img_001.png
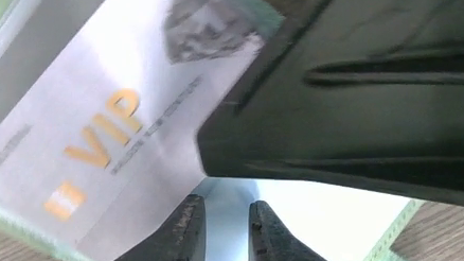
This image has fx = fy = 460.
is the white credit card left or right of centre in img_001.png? left
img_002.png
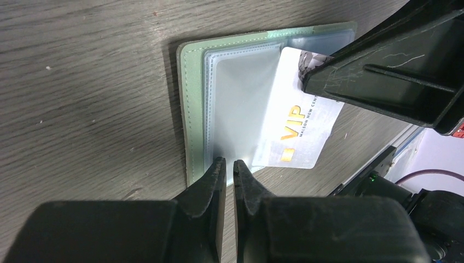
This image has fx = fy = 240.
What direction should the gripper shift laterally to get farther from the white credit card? left
